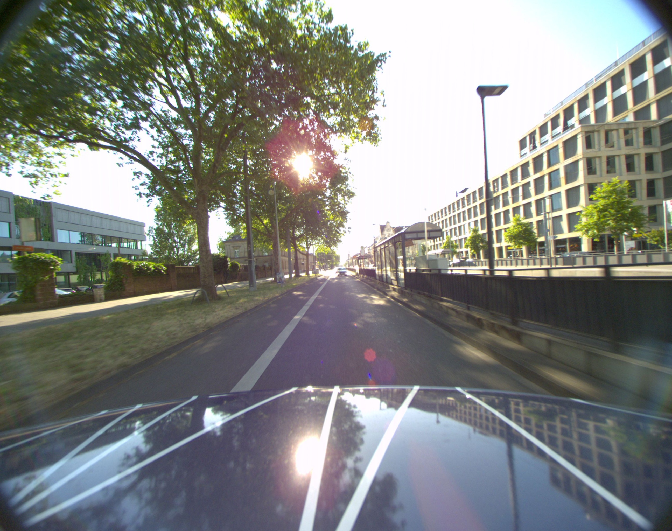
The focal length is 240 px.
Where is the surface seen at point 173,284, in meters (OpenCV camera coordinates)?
(-15.04, 1.47, 21.69)

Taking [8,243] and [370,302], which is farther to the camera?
[8,243]

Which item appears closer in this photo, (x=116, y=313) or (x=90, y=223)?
(x=116, y=313)

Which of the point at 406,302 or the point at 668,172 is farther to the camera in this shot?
the point at 668,172

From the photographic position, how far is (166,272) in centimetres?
2135

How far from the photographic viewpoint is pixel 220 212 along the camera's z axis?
89.0ft

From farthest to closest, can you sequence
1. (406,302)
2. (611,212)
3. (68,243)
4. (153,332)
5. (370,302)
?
(68,243) → (611,212) → (370,302) → (406,302) → (153,332)

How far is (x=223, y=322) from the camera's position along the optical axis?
6.93 m

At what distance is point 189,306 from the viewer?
1084 cm

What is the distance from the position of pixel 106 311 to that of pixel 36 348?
728 centimetres

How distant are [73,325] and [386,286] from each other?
13477 mm

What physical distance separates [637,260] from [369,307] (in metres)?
17.6

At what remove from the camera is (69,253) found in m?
44.2

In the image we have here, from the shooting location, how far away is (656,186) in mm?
34071

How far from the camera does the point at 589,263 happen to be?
16.8 metres

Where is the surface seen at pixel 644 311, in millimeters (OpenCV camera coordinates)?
(2947, 412, 2262)

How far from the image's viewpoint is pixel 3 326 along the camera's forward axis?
864 cm

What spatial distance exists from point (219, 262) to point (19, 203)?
37.2 metres

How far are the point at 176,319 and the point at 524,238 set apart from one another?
45.6m

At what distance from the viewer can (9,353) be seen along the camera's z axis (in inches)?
206

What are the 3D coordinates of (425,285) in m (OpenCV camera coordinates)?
(2.98, 0.57, 8.00)

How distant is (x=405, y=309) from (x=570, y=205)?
44787 mm

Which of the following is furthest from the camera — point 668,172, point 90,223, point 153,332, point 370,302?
point 90,223
